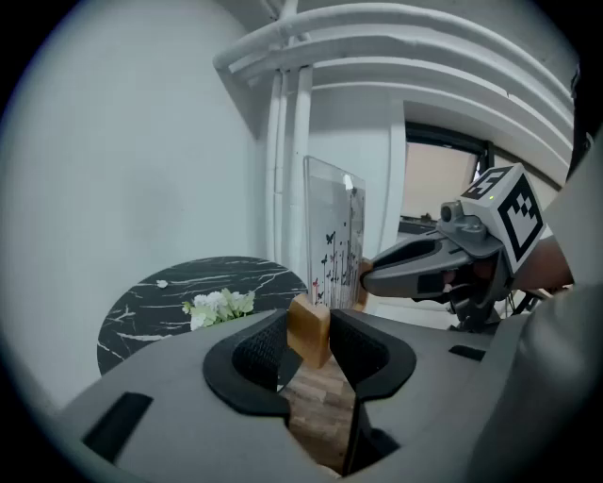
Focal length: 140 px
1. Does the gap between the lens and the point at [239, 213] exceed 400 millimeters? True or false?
True
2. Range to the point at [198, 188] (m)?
0.677 meters, roughly.
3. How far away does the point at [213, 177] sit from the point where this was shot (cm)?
Roughly 75.0 centimeters from the viewpoint.
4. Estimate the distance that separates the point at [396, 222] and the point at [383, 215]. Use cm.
Around 8.8 centimeters, point to point.
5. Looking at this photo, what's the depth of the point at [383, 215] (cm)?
The point at [383, 215] sits about 83.9 centimeters away.
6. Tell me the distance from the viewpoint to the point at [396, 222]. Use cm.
Somewhere near 80.1 centimeters.
